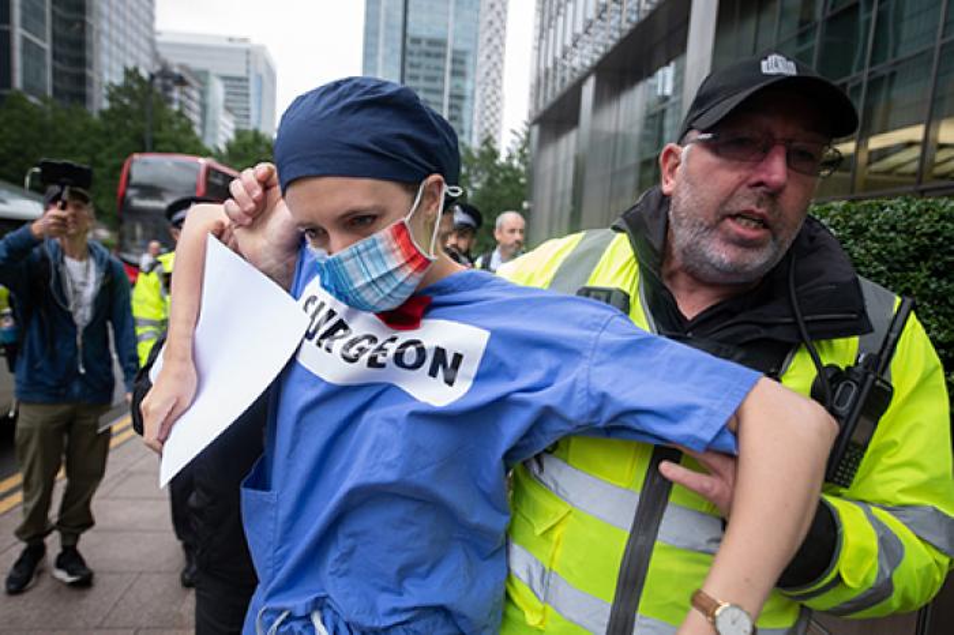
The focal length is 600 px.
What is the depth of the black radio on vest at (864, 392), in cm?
116.4
